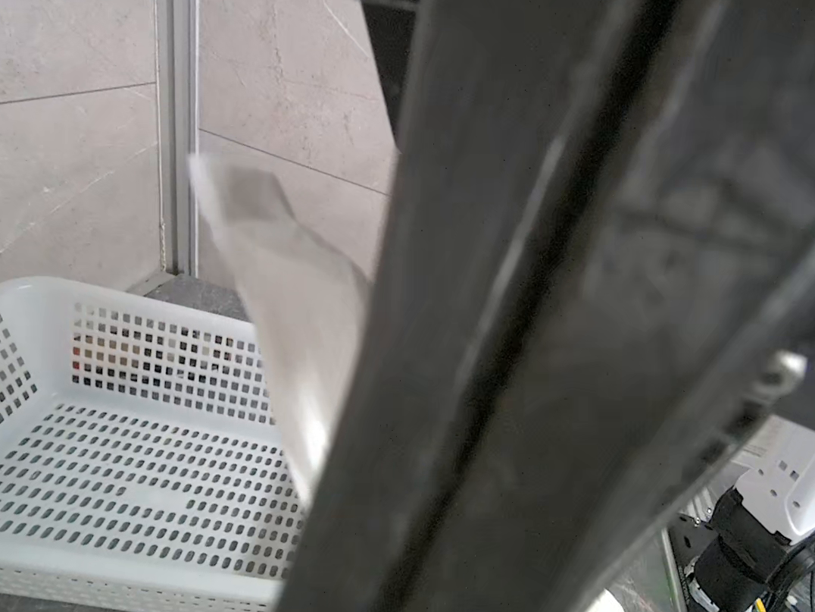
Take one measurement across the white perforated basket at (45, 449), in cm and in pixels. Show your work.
Real size ≈ 26.0 cm
Opposite edges: (9, 592), (55, 279)
Size in pixels = √((55 - 9)² + (592 - 279)²) = 316 px
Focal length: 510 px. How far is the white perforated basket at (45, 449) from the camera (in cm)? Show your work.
Depth = focal length × real size / size in pixels = 510 × 26.0 / 316 = 42.0 cm
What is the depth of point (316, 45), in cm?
63.3
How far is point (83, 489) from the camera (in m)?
0.434
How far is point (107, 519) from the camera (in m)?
0.418
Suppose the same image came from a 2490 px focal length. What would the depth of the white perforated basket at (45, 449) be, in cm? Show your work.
Depth = focal length × real size / size in pixels = 2490 × 26.0 / 316 = 204.9 cm
